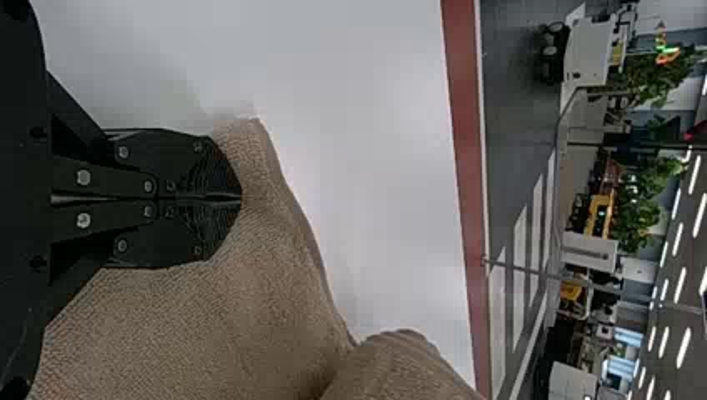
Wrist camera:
Query: Estimate the distance from the camera to the spot at pixel (477, 344). Use m. Use a full sentence.
Result: Measured from the camera, the spot at pixel (477, 344) is 3.43 metres away.
Query: How far off is the spot at pixel (514, 37) from whoever took this picture? Use m. Use a full sentence.
Result: By my estimate, the spot at pixel (514, 37) is 3.07 metres from the camera.
Query: Given the spot at pixel (597, 74) and the spot at pixel (479, 304), return the one farther from the camera. Use a full sentence.
Result: Seen from the camera, of the spot at pixel (597, 74) and the spot at pixel (479, 304) the further one is the spot at pixel (597, 74).
Query: How far would I have to move to get from the spot at pixel (477, 344) to the spot at pixel (514, 37) in a straight line? Use m. Reply in plain English.
Result: Straight-line distance, the spot at pixel (477, 344) to the spot at pixel (514, 37): 2.80 metres.
Query: In the actual world, the spot at pixel (479, 304) is how far from the spot at pixel (606, 37)? Use m. Use a full sentence.
Result: The segment joining the spot at pixel (479, 304) and the spot at pixel (606, 37) has a length of 3.30 metres.
Query: is the spot at pixel (526, 214) closer than 7.2 metres to the camera
Reply YES or NO.
Result: YES
Query: Compute the depth of the spot at pixel (467, 205) in camera coordinates. Use m. Use a full sentence.
Result: The distance from the camera to the spot at pixel (467, 205) comes out to 2.71 metres.
Query: How much distance separates the camera from the spot at pixel (606, 37)? Use m. Use a full sentence.
Result: By my estimate, the spot at pixel (606, 37) is 3.99 metres from the camera.
